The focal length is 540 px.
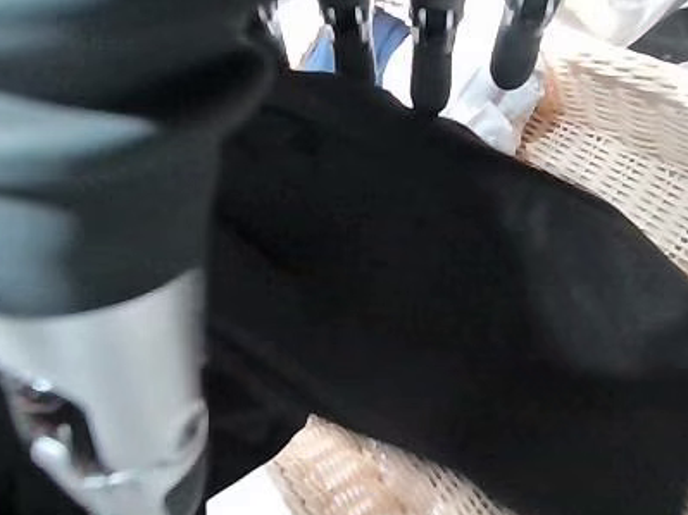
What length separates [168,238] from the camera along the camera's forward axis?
78 millimetres

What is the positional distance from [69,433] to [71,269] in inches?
1.59

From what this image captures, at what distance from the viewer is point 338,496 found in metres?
0.398

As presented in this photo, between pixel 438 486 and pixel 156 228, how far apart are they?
1.207ft

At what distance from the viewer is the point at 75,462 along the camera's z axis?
101 millimetres

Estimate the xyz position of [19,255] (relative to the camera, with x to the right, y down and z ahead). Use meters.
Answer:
(-0.038, 0.000, 0.067)

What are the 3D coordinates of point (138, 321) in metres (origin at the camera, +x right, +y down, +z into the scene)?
(-0.031, 0.010, 0.085)

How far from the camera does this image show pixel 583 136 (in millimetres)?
358

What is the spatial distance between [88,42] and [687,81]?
29.9 centimetres

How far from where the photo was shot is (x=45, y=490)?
0.531ft

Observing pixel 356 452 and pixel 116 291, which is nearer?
pixel 116 291

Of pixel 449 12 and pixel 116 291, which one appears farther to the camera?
pixel 449 12

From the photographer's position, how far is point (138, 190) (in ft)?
0.212

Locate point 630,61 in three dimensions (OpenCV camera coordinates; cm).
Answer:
(15.4, -10.6, 28.6)

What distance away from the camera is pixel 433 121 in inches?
6.80

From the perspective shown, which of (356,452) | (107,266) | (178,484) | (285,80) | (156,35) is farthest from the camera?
(356,452)

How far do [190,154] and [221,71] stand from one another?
0.40 inches

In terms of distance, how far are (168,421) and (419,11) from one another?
11.6 centimetres

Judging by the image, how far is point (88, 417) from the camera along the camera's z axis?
9.6 cm

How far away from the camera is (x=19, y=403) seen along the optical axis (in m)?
0.095

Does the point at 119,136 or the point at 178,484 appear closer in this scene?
the point at 119,136

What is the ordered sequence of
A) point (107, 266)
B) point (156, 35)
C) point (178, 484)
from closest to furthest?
1. point (156, 35)
2. point (107, 266)
3. point (178, 484)

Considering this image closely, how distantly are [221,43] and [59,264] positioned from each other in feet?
0.113
